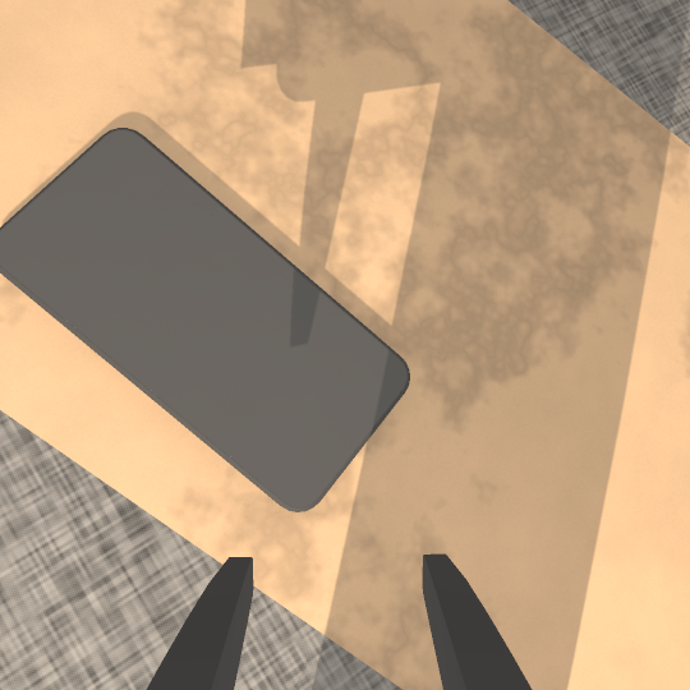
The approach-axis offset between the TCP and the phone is 7.9 cm.
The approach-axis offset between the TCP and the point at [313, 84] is 13.0 cm.
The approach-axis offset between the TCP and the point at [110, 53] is 11.7 cm.
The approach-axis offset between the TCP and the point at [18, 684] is 3.3 cm.
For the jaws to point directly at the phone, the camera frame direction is up.
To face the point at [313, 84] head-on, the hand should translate 0.9 cm left and 15.4 cm up.
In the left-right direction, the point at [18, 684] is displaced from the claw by 10.7 cm left.
